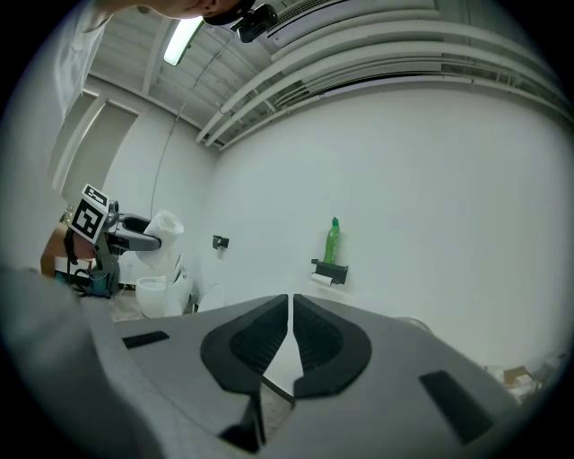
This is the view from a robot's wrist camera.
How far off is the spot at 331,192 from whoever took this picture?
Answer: 0.773 metres
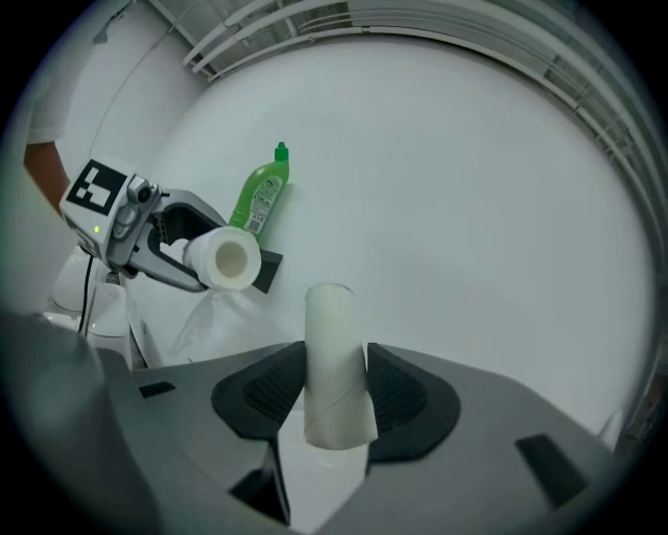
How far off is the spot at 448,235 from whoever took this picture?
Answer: 0.252 metres
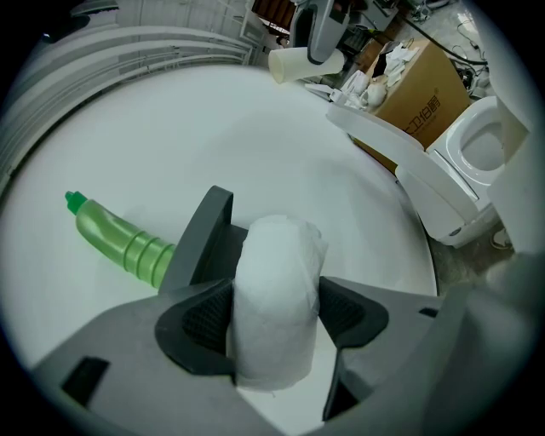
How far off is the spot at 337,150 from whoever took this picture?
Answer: 0.404 metres
